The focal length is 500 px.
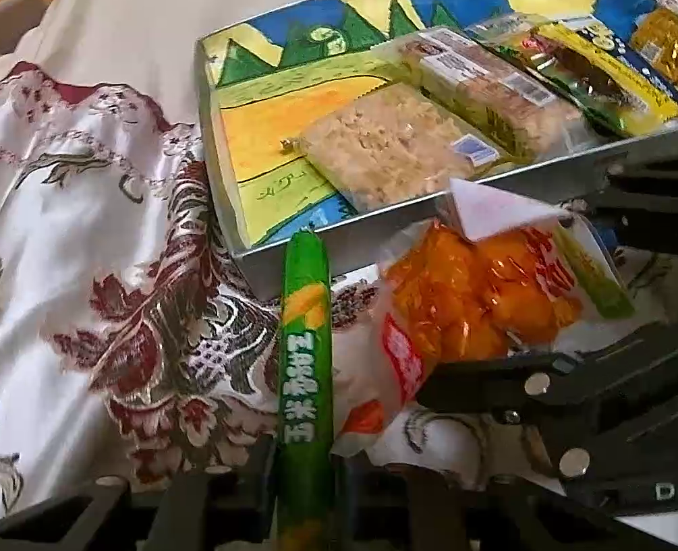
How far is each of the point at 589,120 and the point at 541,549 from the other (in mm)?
231

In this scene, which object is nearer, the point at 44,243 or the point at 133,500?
the point at 133,500

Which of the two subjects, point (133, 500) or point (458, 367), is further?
point (458, 367)

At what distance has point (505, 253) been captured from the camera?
0.539ft

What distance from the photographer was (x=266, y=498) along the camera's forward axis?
0.319 feet

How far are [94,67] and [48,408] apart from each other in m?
0.290

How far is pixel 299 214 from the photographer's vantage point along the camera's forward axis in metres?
0.262

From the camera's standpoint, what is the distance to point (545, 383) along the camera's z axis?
11.7cm

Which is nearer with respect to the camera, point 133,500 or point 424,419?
point 133,500

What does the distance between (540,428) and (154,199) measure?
0.824 ft

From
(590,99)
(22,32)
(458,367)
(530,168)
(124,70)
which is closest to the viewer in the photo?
(458,367)

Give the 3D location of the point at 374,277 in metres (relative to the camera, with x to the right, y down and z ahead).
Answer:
(0.016, 0.001, 0.224)

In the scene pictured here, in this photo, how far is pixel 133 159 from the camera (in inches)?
11.87

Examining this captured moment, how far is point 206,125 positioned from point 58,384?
0.602 ft

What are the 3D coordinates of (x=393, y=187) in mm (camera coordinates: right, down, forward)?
(26, -41, 232)

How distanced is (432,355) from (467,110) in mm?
161

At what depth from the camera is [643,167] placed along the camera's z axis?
0.535ft

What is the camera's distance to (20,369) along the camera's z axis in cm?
15.8

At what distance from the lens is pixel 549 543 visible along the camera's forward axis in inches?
2.56

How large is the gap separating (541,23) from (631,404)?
30.4cm

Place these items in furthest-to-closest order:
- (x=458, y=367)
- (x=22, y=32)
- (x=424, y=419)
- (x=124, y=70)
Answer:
(x=22, y=32) > (x=124, y=70) > (x=424, y=419) > (x=458, y=367)

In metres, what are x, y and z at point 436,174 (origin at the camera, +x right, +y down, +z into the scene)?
(0.046, -0.048, 0.230)

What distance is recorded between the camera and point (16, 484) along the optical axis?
12.6 cm
